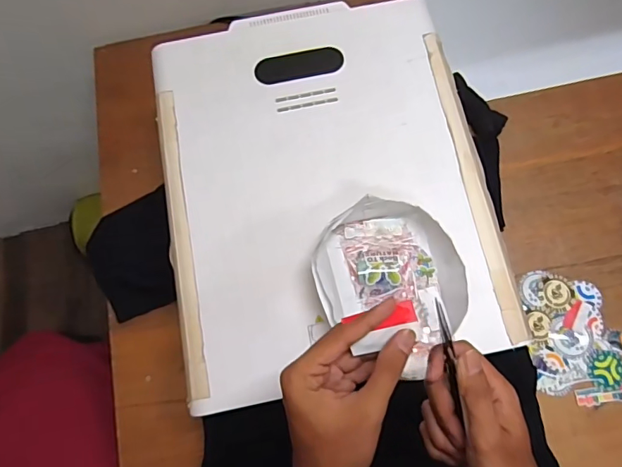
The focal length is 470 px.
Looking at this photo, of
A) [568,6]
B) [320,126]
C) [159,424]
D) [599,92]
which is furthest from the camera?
[568,6]

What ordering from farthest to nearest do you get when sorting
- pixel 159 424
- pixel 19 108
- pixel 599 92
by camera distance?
1. pixel 19 108
2. pixel 599 92
3. pixel 159 424

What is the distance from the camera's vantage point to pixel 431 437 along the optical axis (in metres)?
0.378

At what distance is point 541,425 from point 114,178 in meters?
0.752

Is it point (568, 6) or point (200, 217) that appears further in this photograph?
point (568, 6)

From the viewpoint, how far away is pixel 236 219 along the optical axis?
60.3 centimetres

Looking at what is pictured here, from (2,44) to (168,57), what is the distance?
138.8cm

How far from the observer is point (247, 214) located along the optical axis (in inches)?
23.79

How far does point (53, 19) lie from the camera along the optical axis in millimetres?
1796

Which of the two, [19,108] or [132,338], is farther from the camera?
[19,108]

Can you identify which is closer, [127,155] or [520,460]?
[520,460]

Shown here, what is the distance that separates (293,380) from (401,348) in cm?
8.2

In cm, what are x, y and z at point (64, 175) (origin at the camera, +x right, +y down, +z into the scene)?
(-94.0, -22.4, 188.9)

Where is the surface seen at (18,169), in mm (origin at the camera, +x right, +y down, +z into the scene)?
(-1036, -228, 1766)

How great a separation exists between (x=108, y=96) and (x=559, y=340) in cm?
85.3

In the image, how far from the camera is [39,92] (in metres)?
1.803

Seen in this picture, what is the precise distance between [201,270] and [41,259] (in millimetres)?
1328

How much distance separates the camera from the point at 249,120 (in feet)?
2.091

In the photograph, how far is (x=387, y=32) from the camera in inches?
25.89

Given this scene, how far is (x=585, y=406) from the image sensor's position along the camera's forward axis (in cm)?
64.4

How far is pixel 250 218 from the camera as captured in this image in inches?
23.74

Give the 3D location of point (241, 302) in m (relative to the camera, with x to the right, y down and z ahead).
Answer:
(-0.082, 0.083, 0.578)

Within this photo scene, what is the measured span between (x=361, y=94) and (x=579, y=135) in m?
0.405
